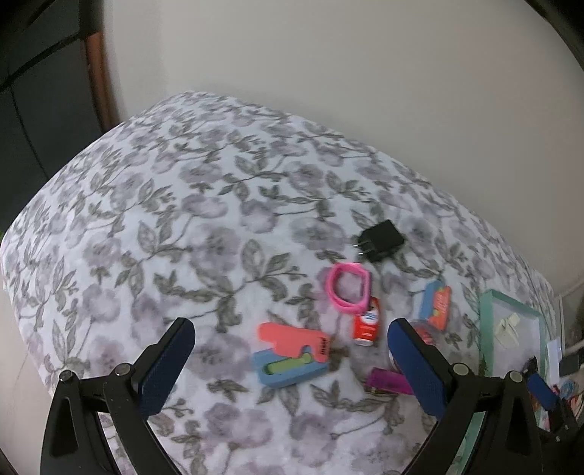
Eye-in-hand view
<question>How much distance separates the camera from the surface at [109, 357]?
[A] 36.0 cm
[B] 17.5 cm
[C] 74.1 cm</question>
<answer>B</answer>
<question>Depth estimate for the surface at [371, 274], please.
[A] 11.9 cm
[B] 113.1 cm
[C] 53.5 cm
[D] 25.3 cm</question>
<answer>D</answer>
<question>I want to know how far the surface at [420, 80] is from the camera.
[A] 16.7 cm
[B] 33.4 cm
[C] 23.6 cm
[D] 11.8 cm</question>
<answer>B</answer>
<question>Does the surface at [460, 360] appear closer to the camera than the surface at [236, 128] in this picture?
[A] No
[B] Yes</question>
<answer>B</answer>
